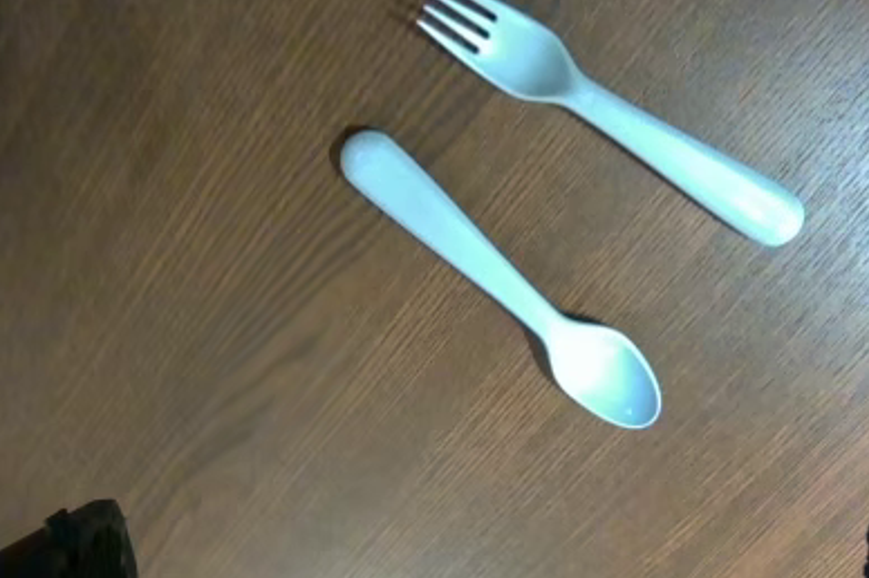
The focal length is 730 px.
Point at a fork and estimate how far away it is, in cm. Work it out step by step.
Position in the image: (484, 32)
Opposite edges: (428, 0), (800, 224)
Size in the image = √((800 − 428)² + (224 − 0)²) = 434 px
True size ≈ 15.9 cm
Depth = focal length × true size ÷ size in the image = 730 × 15.9 ÷ 434 = 26.7 cm
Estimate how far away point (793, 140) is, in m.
0.269
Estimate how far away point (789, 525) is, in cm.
32.8
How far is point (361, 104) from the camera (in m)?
0.262
